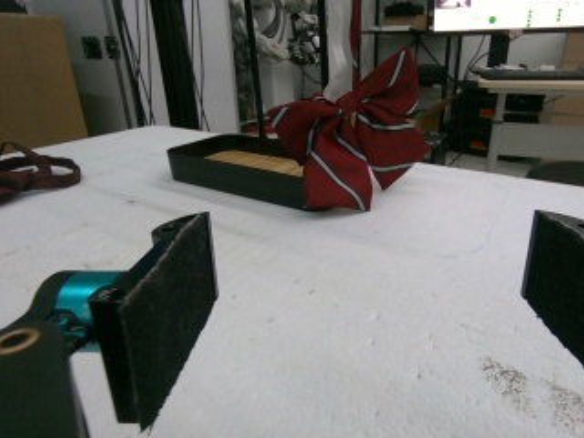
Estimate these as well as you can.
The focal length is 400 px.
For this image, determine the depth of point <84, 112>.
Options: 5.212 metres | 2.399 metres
2.399 metres
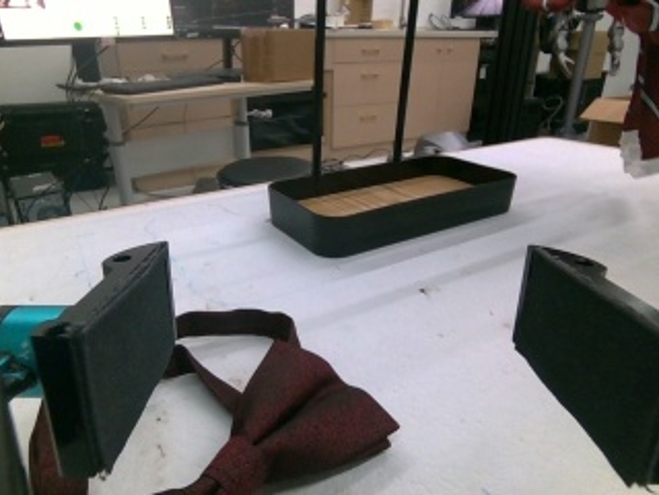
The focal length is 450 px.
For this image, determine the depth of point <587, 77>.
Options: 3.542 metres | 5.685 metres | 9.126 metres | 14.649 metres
3.542 metres
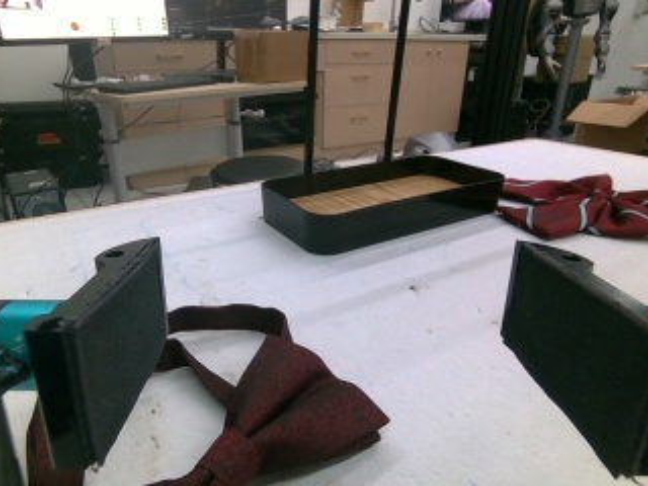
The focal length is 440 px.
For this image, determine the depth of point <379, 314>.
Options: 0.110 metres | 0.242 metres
0.242 metres
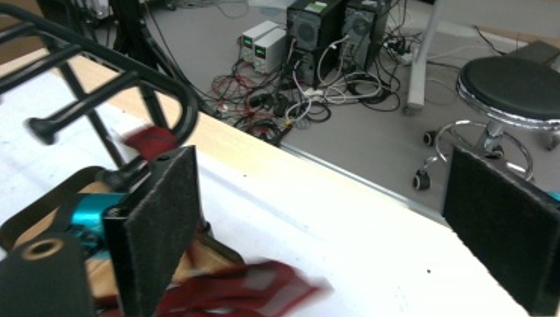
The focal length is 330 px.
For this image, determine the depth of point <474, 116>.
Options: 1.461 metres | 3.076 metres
1.461 metres
